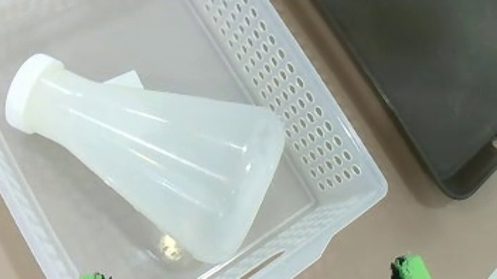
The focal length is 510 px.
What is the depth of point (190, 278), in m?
0.352
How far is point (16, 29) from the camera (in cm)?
36.3
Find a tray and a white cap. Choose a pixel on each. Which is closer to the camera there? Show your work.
Tray: pixel (433, 14), depth ≈ 48.7 cm
White cap: pixel (40, 64), depth ≈ 30.9 cm
Comparison: 30.9 < 48.7
Closer to the camera: white cap
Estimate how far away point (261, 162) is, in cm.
29.4
